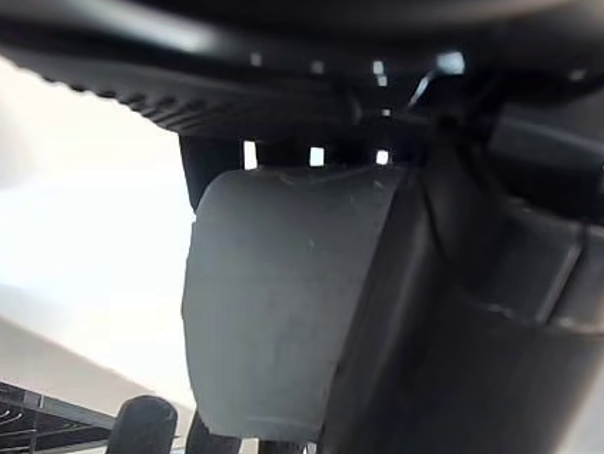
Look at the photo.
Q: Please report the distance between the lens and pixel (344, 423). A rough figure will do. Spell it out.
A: Six centimetres.
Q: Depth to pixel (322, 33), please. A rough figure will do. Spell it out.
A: Five centimetres.
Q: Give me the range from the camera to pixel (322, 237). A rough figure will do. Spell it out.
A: Eight centimetres.
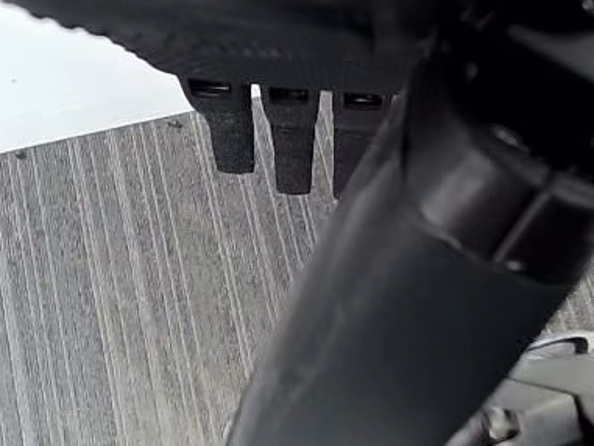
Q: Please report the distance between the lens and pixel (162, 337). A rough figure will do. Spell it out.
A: Fifty-nine centimetres.
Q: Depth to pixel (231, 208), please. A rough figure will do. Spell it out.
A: Fifty-nine centimetres.
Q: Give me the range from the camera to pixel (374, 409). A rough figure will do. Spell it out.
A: Six centimetres.
